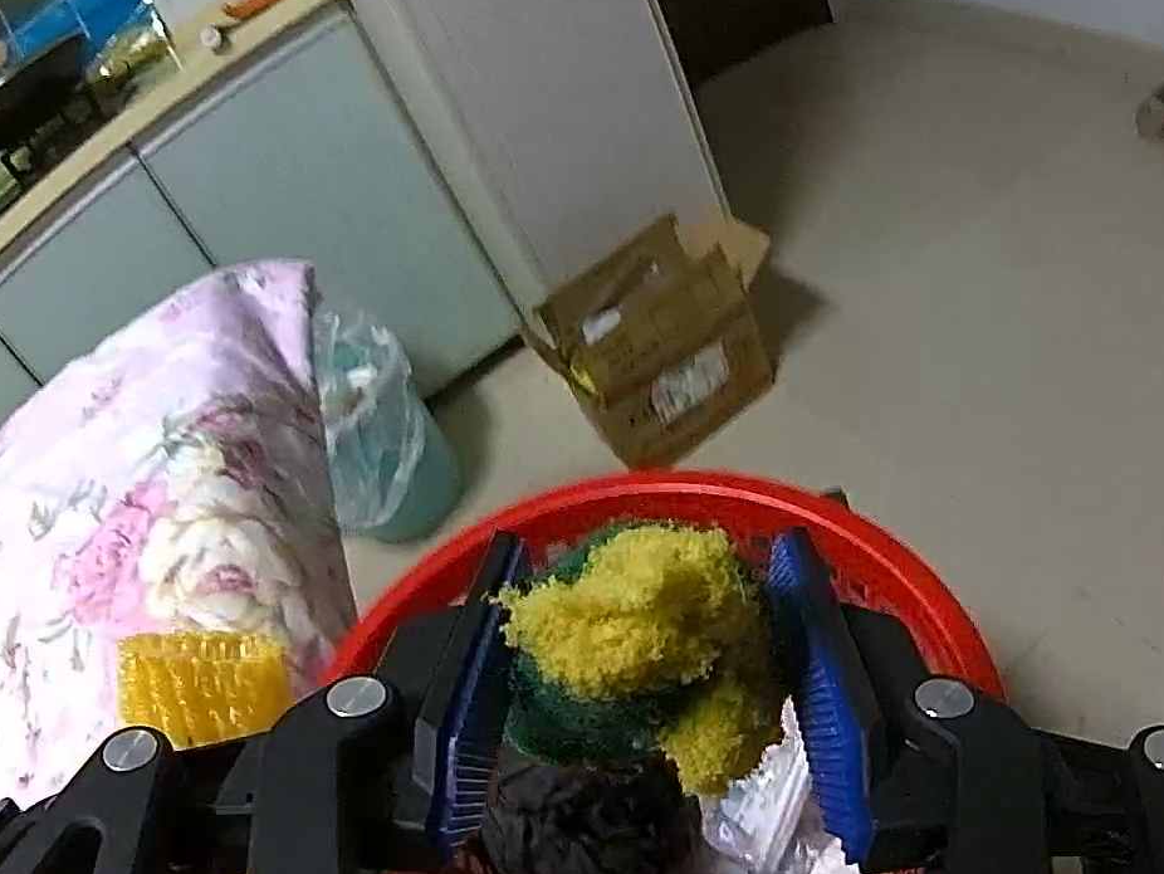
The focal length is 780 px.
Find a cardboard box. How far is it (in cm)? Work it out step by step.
Pixel: (655, 337)
Opposite edges: (581, 402), (764, 259)
Size in the image = sqrt((764 - 581)^2 + (402 - 259)^2) = 232 px
Physical size ≈ 31.6 cm
Distance from the camera = focal length * physical size / size in the image = 780 * 31.6 / 232 = 106.2 cm
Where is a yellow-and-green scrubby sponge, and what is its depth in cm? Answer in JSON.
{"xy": [641, 649], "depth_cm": 8.2}
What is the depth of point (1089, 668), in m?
0.716
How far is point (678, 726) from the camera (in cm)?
9.1
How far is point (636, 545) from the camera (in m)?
0.089
